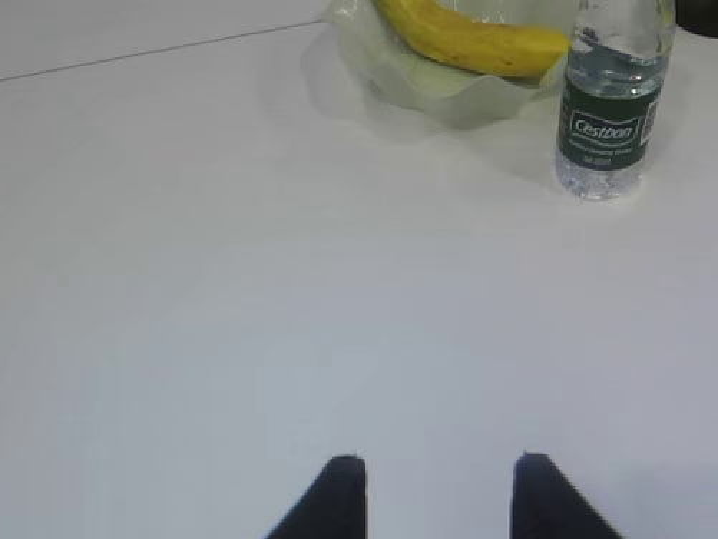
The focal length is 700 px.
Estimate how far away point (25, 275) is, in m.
0.471
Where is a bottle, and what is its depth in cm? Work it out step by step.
Location: (622, 36)
Opposite edges: (566, 86), (657, 105)
Span in pixels = √((657 − 566)² + (105 − 86)²) = 93 px
Physical span ≈ 5.6 cm
Distance = focal length × physical span ÷ span in pixels = 700 × 5.6 ÷ 93 = 42.2 cm
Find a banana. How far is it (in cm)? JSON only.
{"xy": [439, 32], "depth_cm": 57.6}
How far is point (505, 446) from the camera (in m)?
0.370
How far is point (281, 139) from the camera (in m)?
0.548
